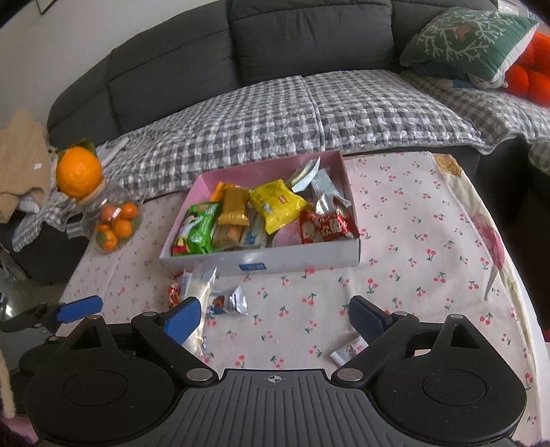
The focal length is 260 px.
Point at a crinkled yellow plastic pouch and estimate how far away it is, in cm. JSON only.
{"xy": [279, 207], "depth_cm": 31.7}
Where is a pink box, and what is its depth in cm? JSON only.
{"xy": [337, 253], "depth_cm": 27.2}
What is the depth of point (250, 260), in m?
0.292
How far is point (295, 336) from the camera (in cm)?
24.6
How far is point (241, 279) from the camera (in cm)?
31.3
